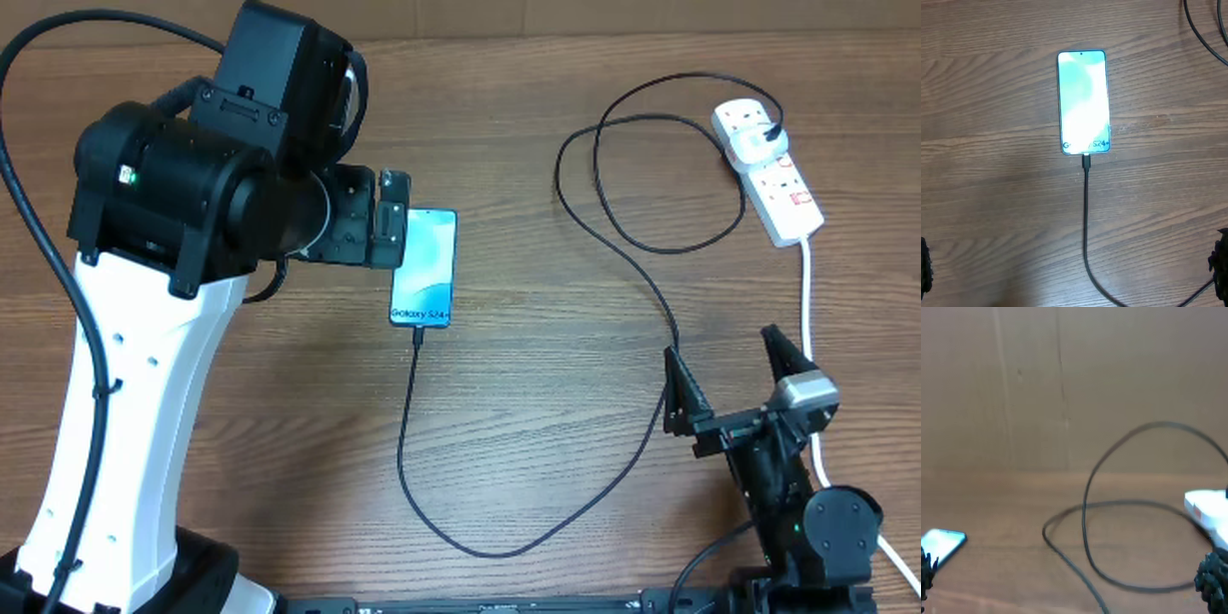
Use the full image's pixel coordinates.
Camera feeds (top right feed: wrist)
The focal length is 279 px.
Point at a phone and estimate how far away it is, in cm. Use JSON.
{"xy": [1083, 101], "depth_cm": 42.5}
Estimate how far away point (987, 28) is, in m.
0.427
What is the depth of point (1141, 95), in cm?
43.5
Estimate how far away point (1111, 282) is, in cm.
43.8
